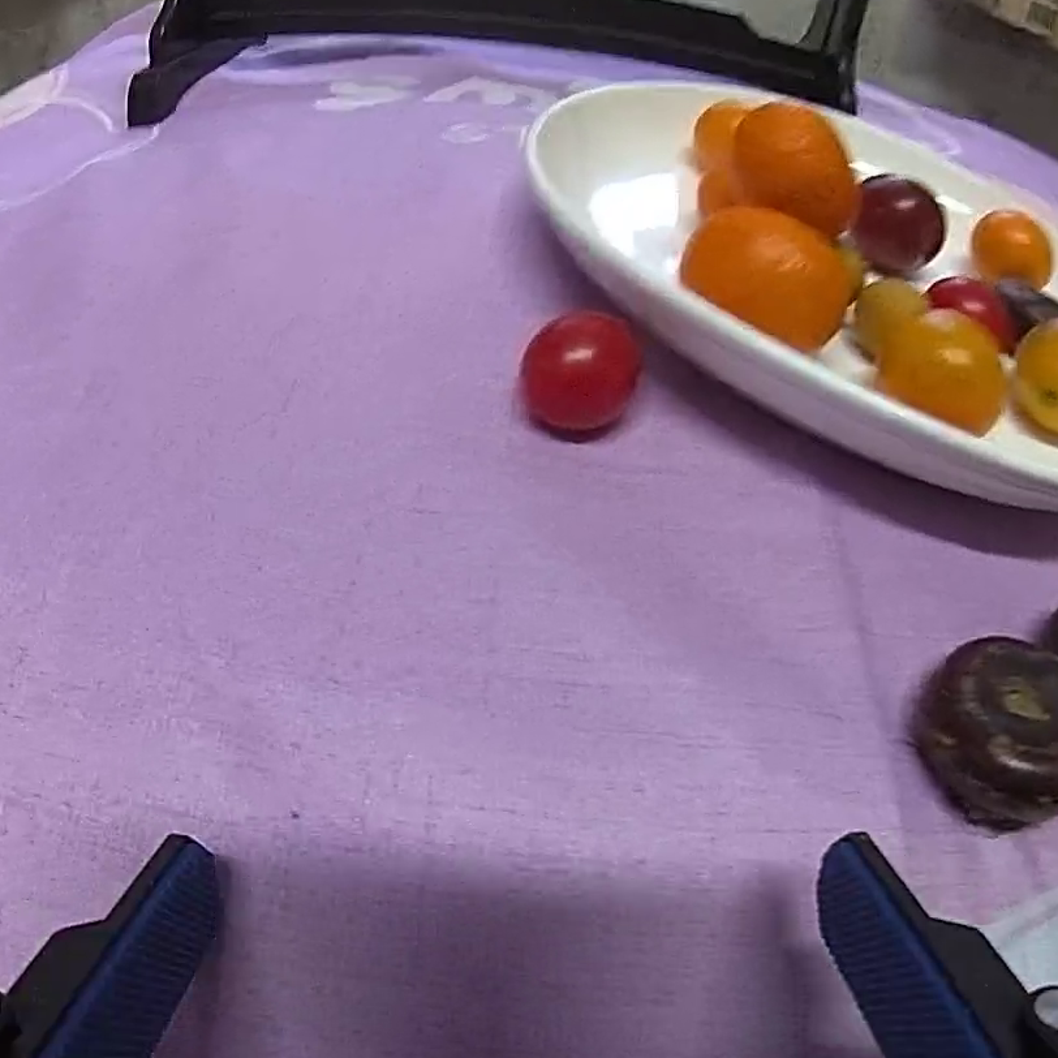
The width across the red tomato @ (583,357) works out to 2.8 cm.
Relative to the camera, the orange @ (757,262) sits at a depth of 17.6 cm.
Of the white plate and the red tomato @ (583,357), the more distant from the viewpoint is the white plate.
From the white plate @ (611,175) to the red tomato @ (583,357) it is 13.3 cm.
